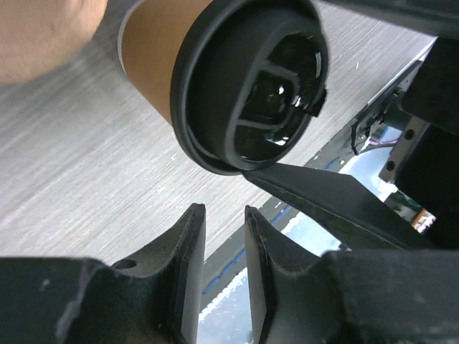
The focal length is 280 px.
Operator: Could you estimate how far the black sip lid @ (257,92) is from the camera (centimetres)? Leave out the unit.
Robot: 12
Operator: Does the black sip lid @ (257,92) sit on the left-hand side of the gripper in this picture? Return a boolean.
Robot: false
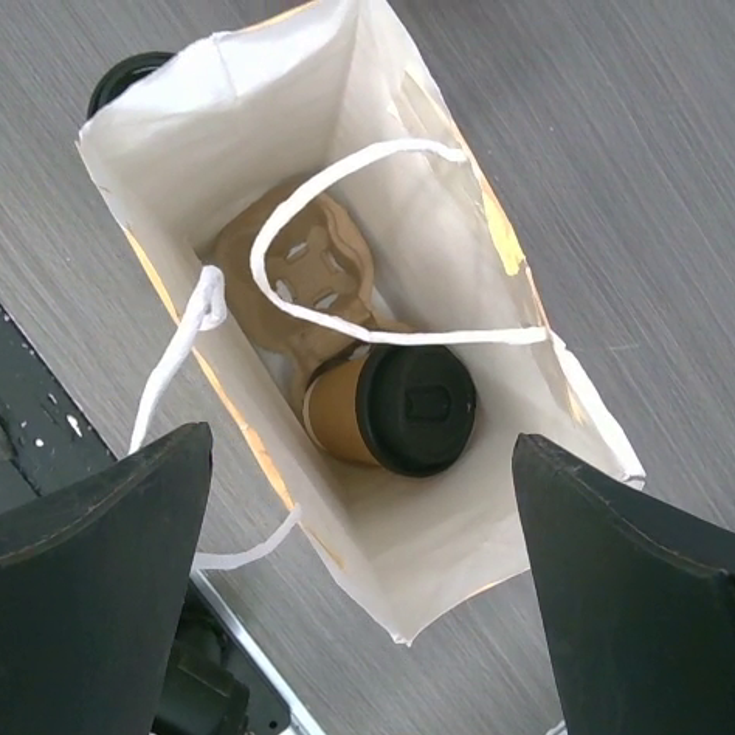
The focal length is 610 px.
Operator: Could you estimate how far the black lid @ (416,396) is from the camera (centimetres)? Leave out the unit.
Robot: 36
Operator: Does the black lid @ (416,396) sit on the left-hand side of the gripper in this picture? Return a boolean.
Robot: false
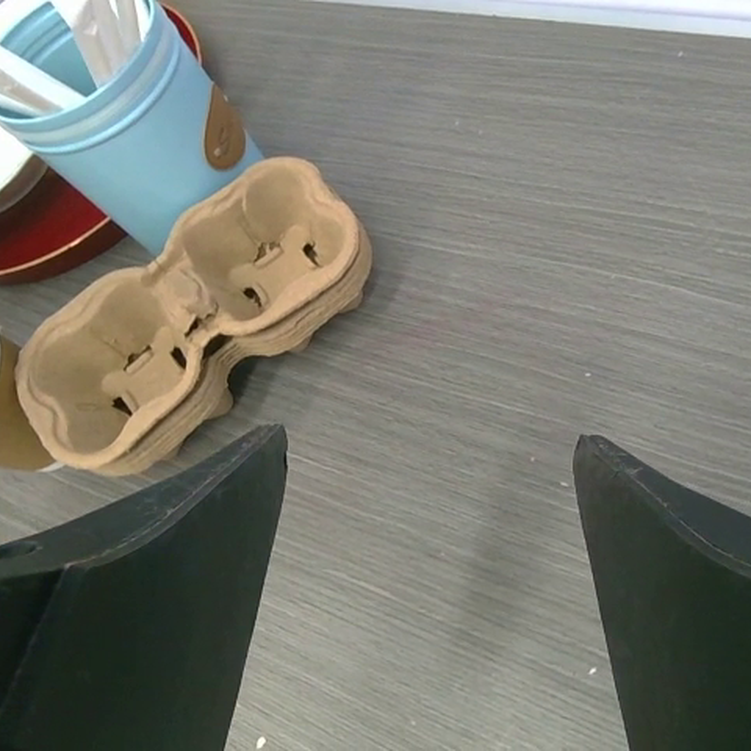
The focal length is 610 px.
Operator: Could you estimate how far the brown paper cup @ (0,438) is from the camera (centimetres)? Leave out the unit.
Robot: 34
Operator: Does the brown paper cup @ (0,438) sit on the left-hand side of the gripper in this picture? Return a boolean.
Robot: true
